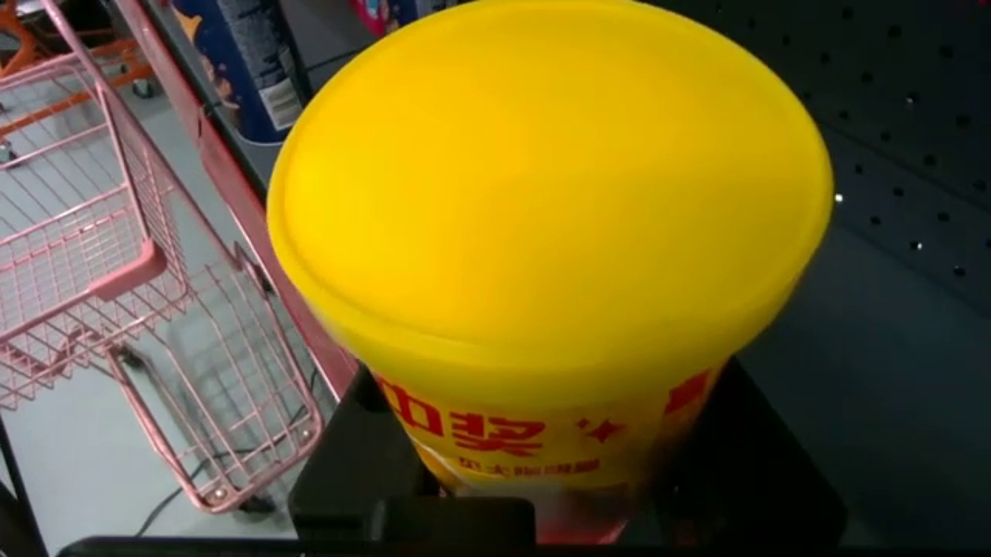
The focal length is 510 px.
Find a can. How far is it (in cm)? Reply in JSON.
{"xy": [236, 30], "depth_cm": 31.5}
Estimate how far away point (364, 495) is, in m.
0.076
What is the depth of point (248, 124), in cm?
36.7
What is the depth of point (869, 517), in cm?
23.5
